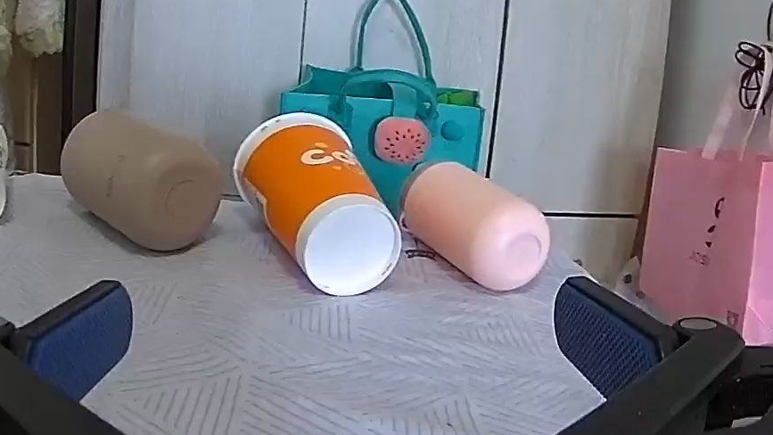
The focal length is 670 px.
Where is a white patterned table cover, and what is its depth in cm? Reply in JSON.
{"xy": [245, 369], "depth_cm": 28.1}
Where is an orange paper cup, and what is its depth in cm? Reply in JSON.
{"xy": [300, 172], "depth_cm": 40.5}
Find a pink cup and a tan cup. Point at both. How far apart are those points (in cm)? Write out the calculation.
Pink cup: pixel (489, 232), depth ≈ 38.7 cm
Tan cup: pixel (136, 176), depth ≈ 38.1 cm
Offset in the image plane ≈ 21.2 cm
Depth offset = 38.7 − 38.1 = 0.6 cm
Distance = √(offset in the image plane² + depth offset²) = √(21.2² + 0.6²) = 21.2 cm
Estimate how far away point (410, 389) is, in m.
0.281
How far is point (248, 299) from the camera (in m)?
0.351
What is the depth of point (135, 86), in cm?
110.2
